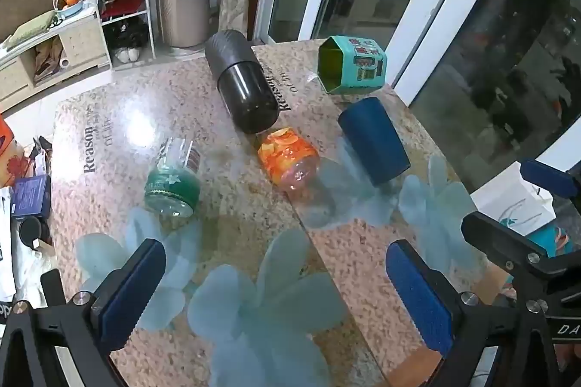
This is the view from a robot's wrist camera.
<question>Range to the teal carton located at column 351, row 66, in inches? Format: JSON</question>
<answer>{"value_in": 15.4}</answer>
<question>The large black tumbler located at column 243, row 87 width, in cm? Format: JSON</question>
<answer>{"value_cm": 6.9}</answer>
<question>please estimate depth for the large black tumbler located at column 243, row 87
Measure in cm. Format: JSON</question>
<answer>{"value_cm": 34.3}</answer>
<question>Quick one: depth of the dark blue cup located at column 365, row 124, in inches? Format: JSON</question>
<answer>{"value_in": 14.1}</answer>
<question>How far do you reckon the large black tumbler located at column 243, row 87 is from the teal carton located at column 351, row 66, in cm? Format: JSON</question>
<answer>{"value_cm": 17.8}</answer>
